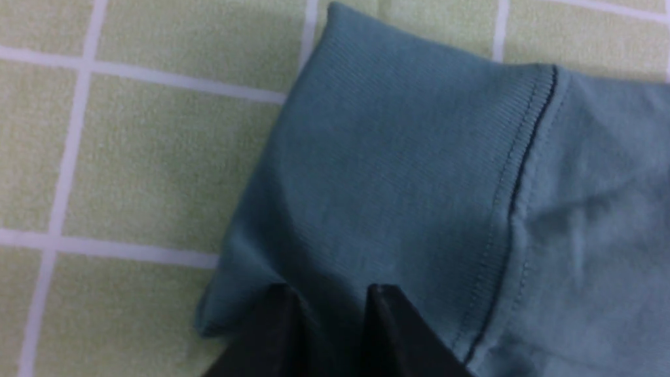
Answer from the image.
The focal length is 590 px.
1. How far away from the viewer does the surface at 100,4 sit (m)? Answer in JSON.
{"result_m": 0.130}
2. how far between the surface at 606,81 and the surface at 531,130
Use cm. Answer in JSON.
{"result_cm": 2.6}
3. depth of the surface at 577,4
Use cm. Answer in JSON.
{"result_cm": 15.3}
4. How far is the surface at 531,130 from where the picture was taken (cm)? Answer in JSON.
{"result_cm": 13.4}
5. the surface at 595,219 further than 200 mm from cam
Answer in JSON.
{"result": false}
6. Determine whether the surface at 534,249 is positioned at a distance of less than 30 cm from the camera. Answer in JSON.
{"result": true}
